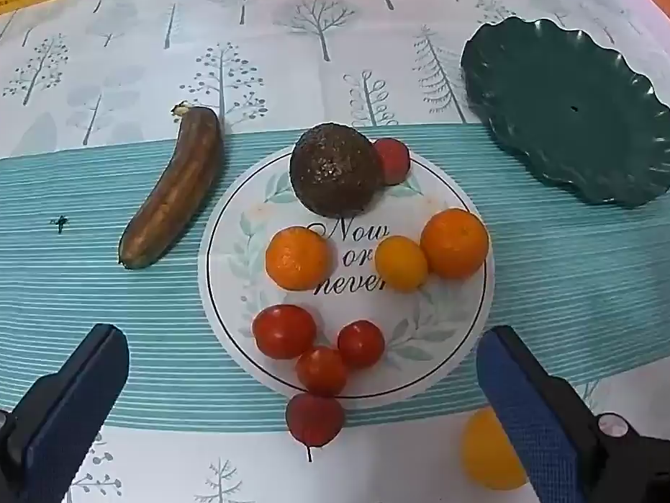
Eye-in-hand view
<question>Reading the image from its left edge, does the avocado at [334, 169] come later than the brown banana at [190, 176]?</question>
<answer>Yes</answer>
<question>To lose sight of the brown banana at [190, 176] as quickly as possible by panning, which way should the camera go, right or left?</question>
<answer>Right</answer>
